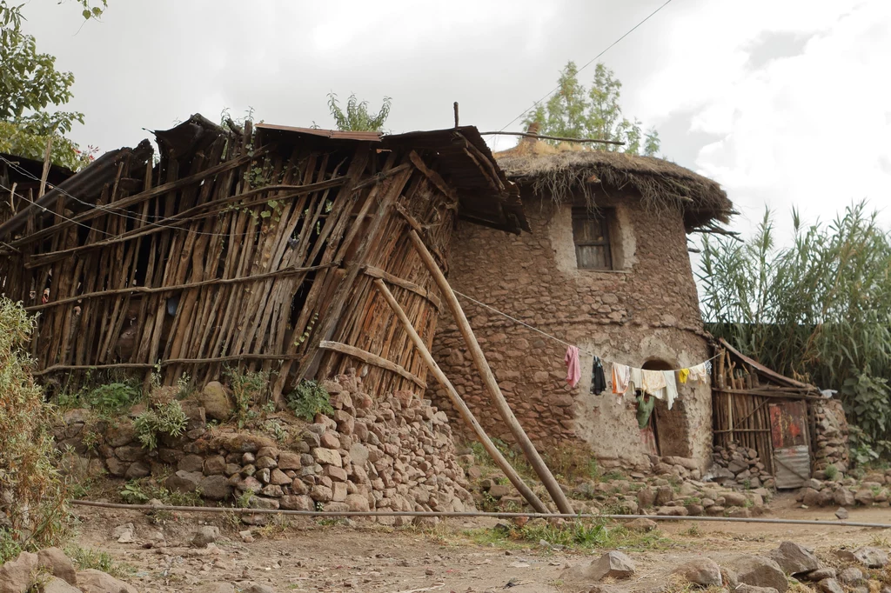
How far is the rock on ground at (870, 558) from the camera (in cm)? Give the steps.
Opposite edges: (853, 557), (888, 557)
Actual size ≈ 25.6 cm
Apparent size = 888 − 853 = 35 px
Focal length ≈ 770 px
Depth = focal length × actual size ÷ apparent size = 770 × 25.6 ÷ 35 = 563.2 cm
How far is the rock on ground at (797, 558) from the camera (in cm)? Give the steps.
Opposite edges: (782, 542), (811, 571)
Actual size ≈ 27.9 cm
Apparent size = √((811 − 782)² + (571 − 542)²) = 41 px
Depth = focal length × actual size ÷ apparent size = 770 × 27.9 ÷ 41 = 524.0 cm
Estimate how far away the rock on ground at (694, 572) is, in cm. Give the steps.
Opposite edges: (673, 571), (720, 570)
Actual size ≈ 28.0 cm
Apparent size = √((720 − 673)² + (571 − 570)²) = 47 px
Depth = focal length × actual size ÷ apparent size = 770 × 28.0 ÷ 47 = 458.7 cm
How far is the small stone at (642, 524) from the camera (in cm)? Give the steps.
Opposite edges: (623, 525), (657, 525)
Actual size ≈ 34.5 cm
Apparent size = 657 − 623 = 34 px
Depth = focal length × actual size ÷ apparent size = 770 × 34.5 ÷ 34 = 781.3 cm
